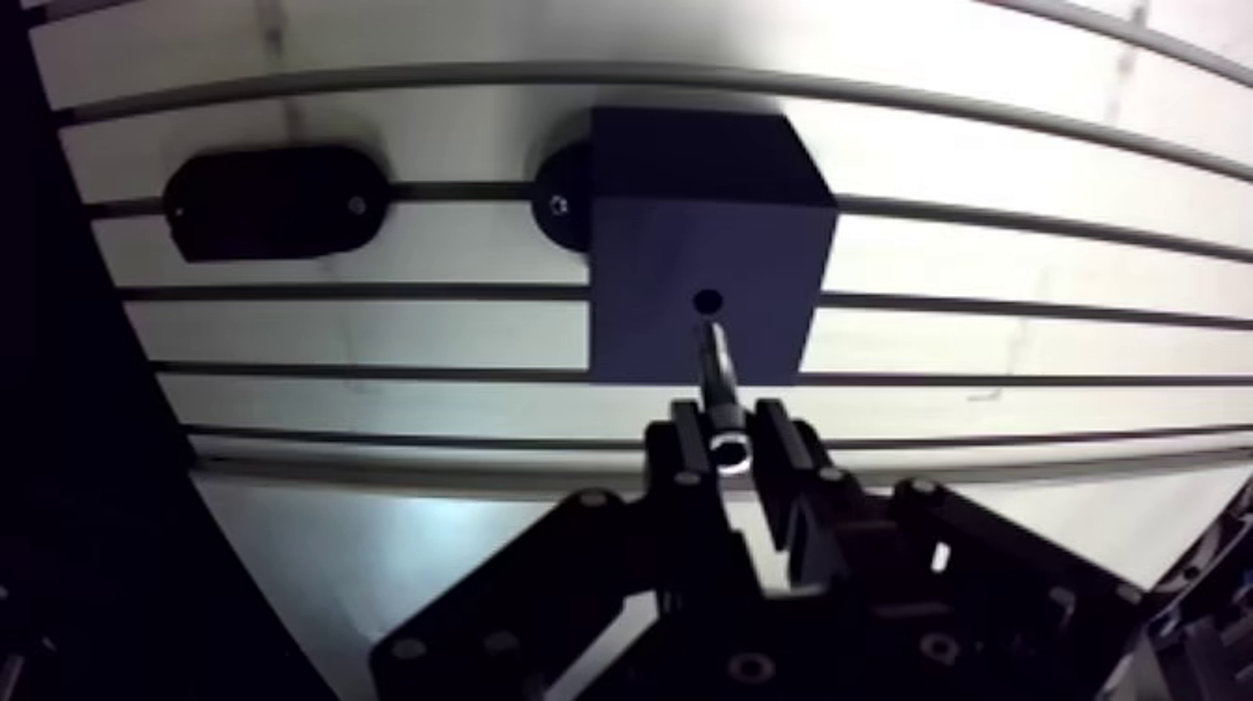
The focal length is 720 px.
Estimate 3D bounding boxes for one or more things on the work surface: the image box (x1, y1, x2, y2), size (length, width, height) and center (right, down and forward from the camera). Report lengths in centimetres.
1. black plastic part: [162, 145, 390, 263], [10.0, 4.0, 2.3], [-14.3, -6.1, 25.9] cm

